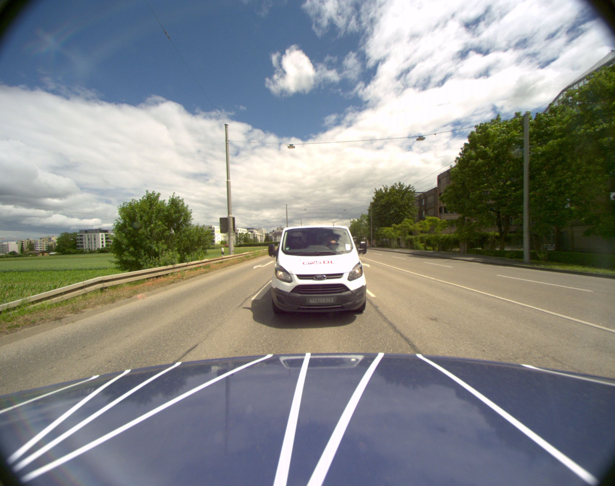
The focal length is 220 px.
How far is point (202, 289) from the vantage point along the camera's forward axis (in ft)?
26.6

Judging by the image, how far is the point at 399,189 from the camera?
4812 centimetres

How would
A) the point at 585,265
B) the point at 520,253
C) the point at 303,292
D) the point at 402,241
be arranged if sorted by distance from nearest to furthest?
1. the point at 303,292
2. the point at 585,265
3. the point at 520,253
4. the point at 402,241

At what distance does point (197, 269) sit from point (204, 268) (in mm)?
619

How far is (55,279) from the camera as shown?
62.6ft

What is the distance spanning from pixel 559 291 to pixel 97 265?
44750mm

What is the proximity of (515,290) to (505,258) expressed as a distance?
14.2 meters

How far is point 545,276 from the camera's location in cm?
943

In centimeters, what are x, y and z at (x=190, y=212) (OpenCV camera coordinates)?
(-551, -156, 1007)

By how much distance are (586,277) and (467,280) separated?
500cm

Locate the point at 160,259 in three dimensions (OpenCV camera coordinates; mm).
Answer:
(-6256, 591, 9102)

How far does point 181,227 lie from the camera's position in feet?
31.3

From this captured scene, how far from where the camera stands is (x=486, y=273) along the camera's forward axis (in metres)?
10.6

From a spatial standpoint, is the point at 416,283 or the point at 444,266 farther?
the point at 444,266

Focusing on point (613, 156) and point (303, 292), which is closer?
point (303, 292)

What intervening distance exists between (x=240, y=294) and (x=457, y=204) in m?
21.5

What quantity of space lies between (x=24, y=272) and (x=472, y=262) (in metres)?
50.1

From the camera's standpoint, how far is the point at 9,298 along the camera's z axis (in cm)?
1210

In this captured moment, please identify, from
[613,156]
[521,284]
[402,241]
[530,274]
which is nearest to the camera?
[521,284]

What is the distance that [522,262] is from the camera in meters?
15.1

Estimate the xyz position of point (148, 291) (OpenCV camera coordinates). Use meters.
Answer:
(-5.15, 1.47, 6.92)

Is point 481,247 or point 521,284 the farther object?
point 481,247

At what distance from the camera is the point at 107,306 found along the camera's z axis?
17.3 feet
